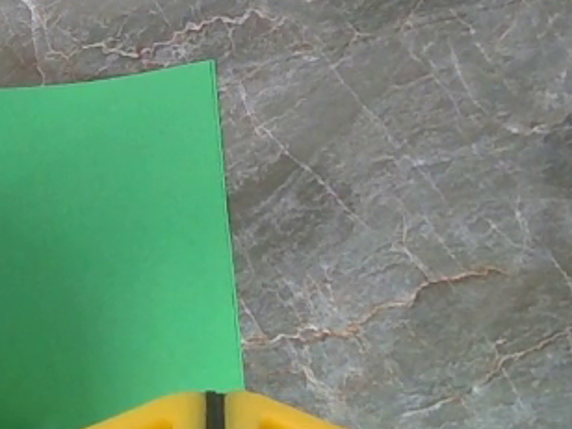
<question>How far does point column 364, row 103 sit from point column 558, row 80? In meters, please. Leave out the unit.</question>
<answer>0.035</answer>
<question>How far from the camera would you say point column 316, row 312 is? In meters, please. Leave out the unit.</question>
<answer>0.153</answer>
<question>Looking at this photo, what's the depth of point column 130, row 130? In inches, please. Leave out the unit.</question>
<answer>6.5</answer>
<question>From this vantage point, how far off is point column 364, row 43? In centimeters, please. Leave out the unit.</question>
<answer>14.5</answer>
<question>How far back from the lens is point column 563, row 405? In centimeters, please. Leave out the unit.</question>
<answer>13.6</answer>
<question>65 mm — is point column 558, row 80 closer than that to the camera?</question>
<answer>No.</answer>
